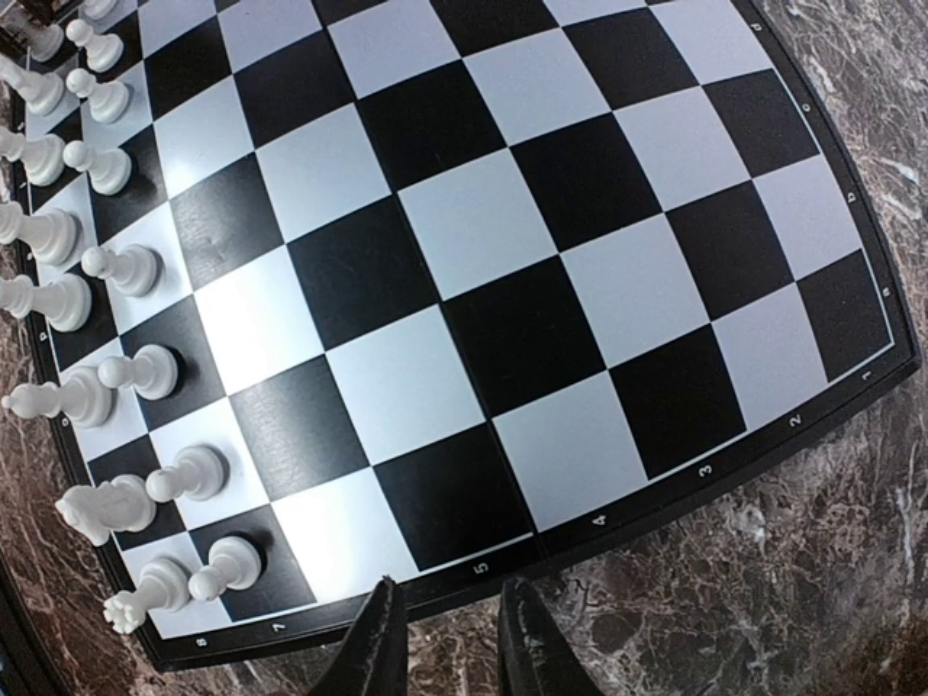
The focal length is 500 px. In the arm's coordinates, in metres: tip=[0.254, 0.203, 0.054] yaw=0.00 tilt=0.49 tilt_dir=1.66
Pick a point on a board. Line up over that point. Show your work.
Board: pixel (527, 271)
Spot straight below the gripper: (457, 553)
Gap right in the picture ≈ 0.017 m
Gap up in the picture ≈ 0.072 m
Picture right, in the arm's axes = (cos(yaw), sin(yaw)) = (cos(0.00), sin(0.00)) = (1.000, 0.000)
Picture up, in the arm's axes = (-sin(yaw), cos(yaw)) = (0.000, 1.000)
Move = gap right · picture right + gap up · picture up = 0.017 · (1.000, 0.000) + 0.072 · (0.000, 1.000) = (0.017, 0.072) m
Goal = tip + move = (0.254, 0.203) + (0.017, 0.072) = (0.271, 0.275) m
Distance to move = √(0.017² + 0.072²) = 0.074 m
Lined up before moving (within 0.02 m)? 0.074 ≥ 0.02, so no
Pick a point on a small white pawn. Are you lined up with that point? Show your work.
Small white pawn: pixel (110, 167)
Spot straight below the gripper: (457, 553)
Gap right in the picture ≈ -0.108 m
Gap up in the picture ≈ 0.111 m
Picture right, in the arm's axes = (cos(yaw), sin(yaw)) = (cos(0.00), sin(0.00)) = (1.000, 0.000)
Picture up, in the arm's axes = (-sin(yaw), cos(yaw)) = (0.000, 1.000)
Move = gap right · picture right + gap up · picture up = -0.108 · (1.000, 0.000) + 0.111 · (0.000, 1.000) = (-0.108, 0.111) m
Goal = tip + move = (0.254, 0.203) + (-0.108, 0.111) = (0.146, 0.314) m
Distance to move = √((-0.108)² + 0.111²) = 0.155 m
Lined up (within 0.02 m)? 0.155 ≥ 0.02, so no
